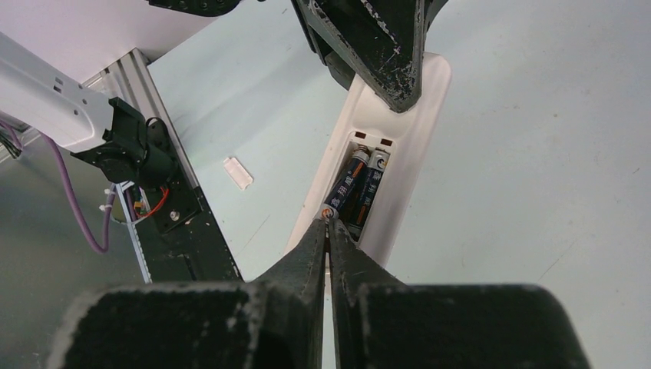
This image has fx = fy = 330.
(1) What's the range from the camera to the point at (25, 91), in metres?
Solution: 0.312 metres
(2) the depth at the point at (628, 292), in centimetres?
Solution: 33.5 centimetres
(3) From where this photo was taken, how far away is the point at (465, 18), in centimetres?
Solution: 49.9 centimetres
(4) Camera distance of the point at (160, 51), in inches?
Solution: 27.5 inches
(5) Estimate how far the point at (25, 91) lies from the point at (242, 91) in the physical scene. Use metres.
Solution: 0.292 metres
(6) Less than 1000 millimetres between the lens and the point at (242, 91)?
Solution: yes
